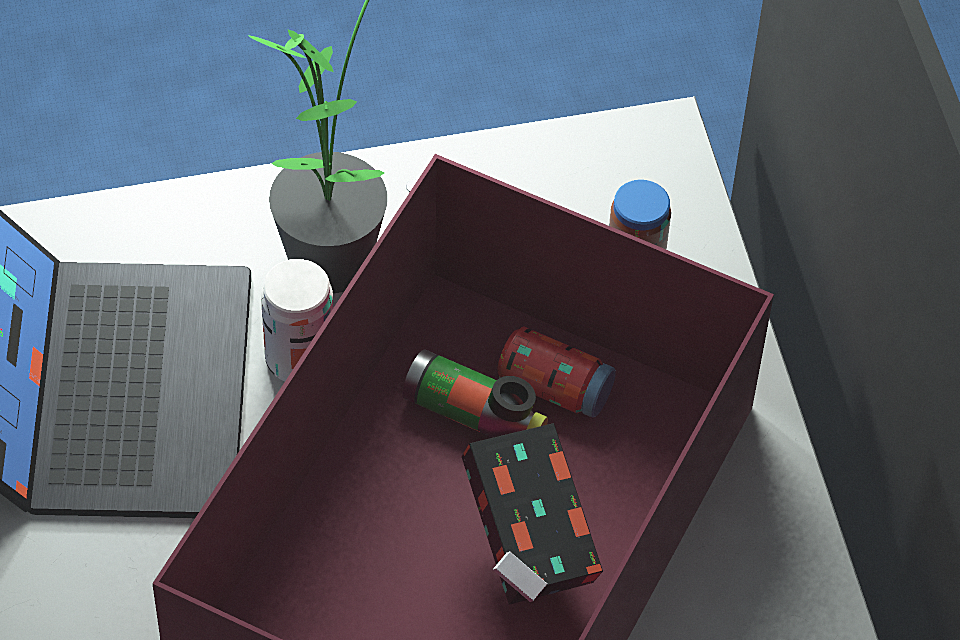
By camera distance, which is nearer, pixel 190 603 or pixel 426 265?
pixel 190 603

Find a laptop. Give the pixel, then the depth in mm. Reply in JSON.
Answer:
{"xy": [117, 381], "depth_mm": 3157}

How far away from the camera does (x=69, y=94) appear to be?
4228mm

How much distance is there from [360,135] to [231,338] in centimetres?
105.0

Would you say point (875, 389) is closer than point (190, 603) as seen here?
No

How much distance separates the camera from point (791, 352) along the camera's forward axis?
11.359 ft

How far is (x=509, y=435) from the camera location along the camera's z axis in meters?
2.982

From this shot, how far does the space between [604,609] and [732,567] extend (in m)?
0.303

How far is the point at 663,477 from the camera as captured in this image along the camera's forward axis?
10.222ft

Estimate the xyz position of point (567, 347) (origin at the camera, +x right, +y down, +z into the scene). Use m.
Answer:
(0.096, 0.030, 3.139)

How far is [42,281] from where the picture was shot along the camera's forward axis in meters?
3.205

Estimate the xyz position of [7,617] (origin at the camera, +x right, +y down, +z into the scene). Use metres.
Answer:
(-0.497, 0.313, 3.001)

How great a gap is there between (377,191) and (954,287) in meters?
0.708

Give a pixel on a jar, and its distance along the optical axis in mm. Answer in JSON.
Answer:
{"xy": [557, 371], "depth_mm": 3118}

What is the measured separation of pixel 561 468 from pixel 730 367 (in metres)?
0.207

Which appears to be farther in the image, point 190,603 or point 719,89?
point 719,89

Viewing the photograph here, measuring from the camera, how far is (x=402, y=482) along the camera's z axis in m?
3.104

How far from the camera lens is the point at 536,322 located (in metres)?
3.228

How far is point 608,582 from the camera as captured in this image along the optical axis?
9.972ft
